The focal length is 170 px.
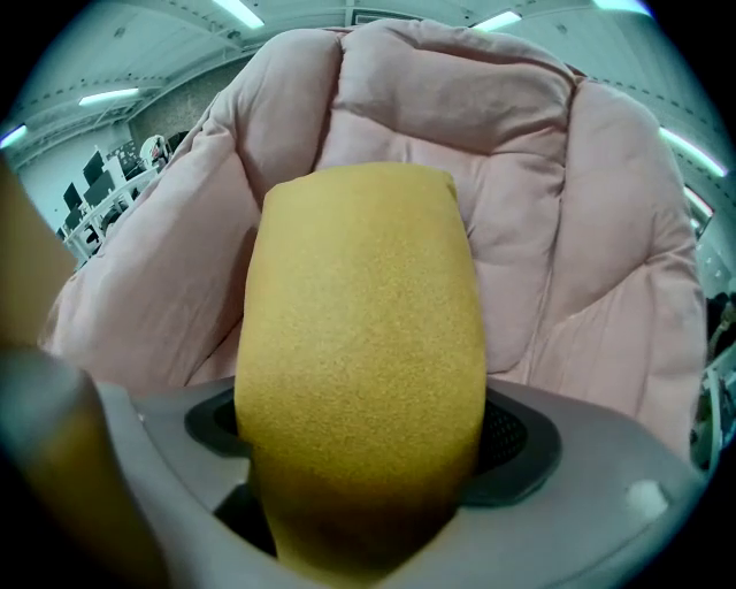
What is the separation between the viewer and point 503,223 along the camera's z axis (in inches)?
6.24

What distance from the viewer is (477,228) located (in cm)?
17.3

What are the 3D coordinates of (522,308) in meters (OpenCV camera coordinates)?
(0.172, 0.020, 0.152)

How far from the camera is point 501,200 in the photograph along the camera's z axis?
15.6cm

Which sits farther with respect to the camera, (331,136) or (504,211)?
(331,136)

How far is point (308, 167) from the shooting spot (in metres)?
0.20

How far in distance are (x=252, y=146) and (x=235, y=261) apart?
0.14m

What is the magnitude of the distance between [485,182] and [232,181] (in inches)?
11.59

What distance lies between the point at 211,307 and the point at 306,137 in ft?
0.79

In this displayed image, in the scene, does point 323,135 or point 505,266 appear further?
point 323,135

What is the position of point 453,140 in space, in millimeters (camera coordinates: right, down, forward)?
(111, -191, 166)

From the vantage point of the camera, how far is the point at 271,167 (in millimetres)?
175

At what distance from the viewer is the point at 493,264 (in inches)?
6.59

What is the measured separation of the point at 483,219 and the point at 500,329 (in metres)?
0.13

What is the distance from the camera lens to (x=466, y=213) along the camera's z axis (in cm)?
17.6

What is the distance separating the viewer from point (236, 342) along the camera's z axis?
17.4 cm

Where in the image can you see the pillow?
[362,346]
